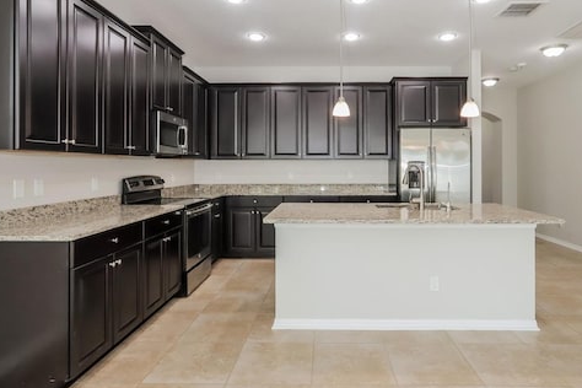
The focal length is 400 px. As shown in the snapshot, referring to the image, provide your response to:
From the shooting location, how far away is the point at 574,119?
18.5 ft

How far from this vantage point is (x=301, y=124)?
5583 millimetres

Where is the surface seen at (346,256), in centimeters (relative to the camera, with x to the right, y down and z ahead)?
(45, 49, 316)

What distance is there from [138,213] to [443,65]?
15.1 ft

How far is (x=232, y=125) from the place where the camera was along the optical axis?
569 cm

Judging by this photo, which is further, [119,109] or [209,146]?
[209,146]

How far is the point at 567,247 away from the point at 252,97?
531 cm

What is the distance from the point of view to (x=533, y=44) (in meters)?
4.57

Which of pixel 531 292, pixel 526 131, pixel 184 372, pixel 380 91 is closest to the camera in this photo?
pixel 184 372

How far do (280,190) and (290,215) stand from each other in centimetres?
292

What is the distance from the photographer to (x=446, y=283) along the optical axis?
3091 millimetres

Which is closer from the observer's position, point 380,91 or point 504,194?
point 380,91

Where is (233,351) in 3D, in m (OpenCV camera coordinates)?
(-0.38, 1.08, 2.83)

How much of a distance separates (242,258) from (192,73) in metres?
2.51

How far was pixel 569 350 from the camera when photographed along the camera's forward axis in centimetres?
265

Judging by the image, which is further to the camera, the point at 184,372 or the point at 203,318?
the point at 203,318

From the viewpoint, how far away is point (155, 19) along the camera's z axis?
405cm

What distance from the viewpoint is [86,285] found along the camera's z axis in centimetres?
246

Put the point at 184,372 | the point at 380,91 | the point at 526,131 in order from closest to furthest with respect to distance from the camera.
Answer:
the point at 184,372
the point at 380,91
the point at 526,131

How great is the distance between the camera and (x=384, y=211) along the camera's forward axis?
3.14m

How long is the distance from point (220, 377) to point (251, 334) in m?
0.63

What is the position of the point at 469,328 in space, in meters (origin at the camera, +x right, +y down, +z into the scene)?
(1.39, 1.04, 3.05)

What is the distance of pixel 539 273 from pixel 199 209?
158 inches
